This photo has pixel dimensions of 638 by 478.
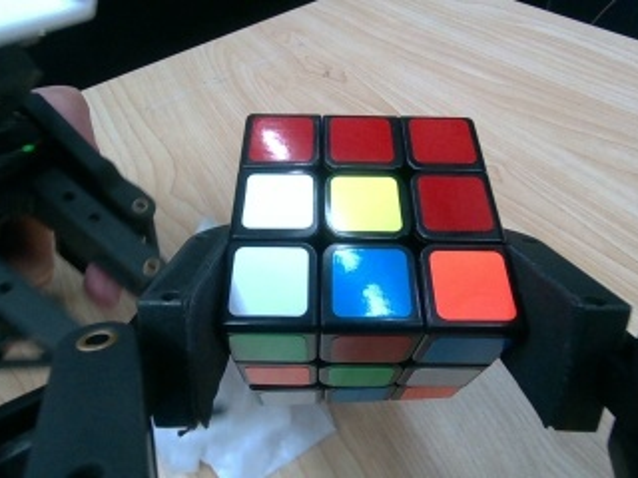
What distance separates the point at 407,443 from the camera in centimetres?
16.4

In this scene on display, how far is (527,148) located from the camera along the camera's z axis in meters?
0.27

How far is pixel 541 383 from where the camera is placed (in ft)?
0.23

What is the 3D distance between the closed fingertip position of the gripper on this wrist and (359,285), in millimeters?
40

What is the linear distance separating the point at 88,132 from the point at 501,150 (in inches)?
8.91

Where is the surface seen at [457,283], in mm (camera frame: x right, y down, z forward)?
(23, 8, 73)

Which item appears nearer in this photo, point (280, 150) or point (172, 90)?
point (280, 150)

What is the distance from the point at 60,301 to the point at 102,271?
0.12 meters

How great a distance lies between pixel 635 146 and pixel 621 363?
25.2 cm

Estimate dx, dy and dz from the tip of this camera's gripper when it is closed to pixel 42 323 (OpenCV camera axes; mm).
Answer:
(-81, 16, 1)

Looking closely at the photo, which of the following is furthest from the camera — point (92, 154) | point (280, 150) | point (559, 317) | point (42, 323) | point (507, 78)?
point (507, 78)

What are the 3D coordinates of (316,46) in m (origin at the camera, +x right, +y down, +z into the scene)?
(-0.003, -0.174, 0.392)

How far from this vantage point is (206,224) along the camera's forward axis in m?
0.26

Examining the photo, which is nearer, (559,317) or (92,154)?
(559,317)

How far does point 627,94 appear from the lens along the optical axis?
0.29m

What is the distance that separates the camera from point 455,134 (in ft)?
0.30

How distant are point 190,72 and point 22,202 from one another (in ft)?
0.96

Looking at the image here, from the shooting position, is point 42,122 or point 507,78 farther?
point 507,78

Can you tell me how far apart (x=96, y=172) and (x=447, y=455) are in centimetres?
15.7

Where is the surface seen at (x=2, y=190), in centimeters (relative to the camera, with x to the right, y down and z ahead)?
(-9.4, -1.4, 12.7)

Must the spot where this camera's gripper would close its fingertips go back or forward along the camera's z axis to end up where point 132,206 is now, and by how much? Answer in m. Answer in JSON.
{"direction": "forward", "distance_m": 0.028}

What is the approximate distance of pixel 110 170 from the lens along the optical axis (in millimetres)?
138

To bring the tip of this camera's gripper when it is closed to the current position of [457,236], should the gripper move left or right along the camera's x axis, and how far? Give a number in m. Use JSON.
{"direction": "right", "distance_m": 0.017}

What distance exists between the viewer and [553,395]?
6.6 cm

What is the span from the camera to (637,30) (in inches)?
49.32

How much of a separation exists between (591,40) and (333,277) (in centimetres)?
37.7

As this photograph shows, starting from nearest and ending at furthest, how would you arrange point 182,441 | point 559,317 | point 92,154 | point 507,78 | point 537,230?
point 559,317 → point 92,154 → point 182,441 → point 537,230 → point 507,78
